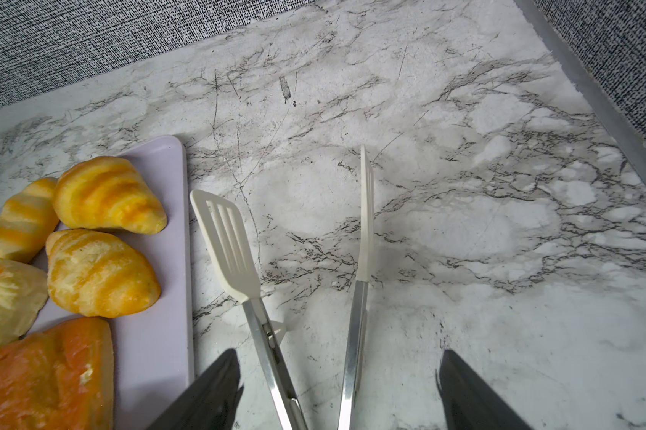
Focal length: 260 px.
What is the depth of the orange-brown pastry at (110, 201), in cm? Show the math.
True size: about 7.5 cm
Endpoints: (108, 228), (114, 157)
Size in the image = sqrt((114 - 108)^2 + (228 - 157)^2) = 71 px
Distance from the camera = focal length * true size / size in the image = 260 * 7.5 / 71 = 27.5 cm
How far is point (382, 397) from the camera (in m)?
0.183
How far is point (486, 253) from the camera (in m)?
0.205
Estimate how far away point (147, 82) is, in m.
0.382
